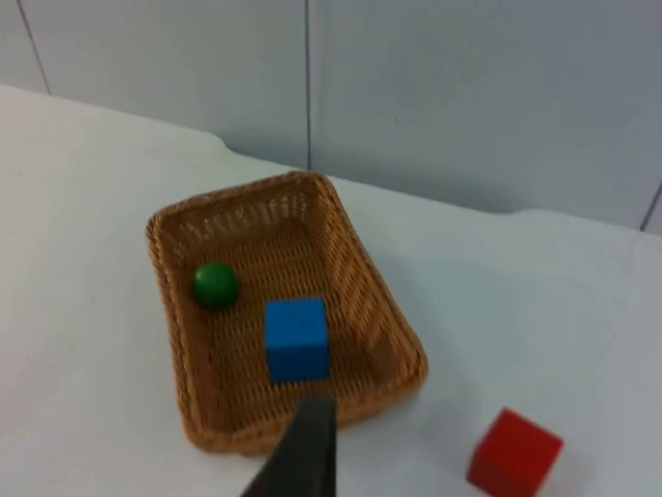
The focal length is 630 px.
> Which of these is closer to the viewer: the point at (206, 356) or the point at (180, 82)?
The point at (206, 356)
> Could you check which is nearer to the camera, the point at (477, 354) or the red cube at pixel (514, 451)?
The red cube at pixel (514, 451)
> How far back from the point at (523, 63) is the point at (402, 198) along the optical axis?
~125 mm
> what is distance of the point at (420, 430) to the camera
~526 mm
> Taking 300 mm as the threshold, is the point at (368, 466) beyond it from the camera? Write 1 for yes and 0 for no.
1
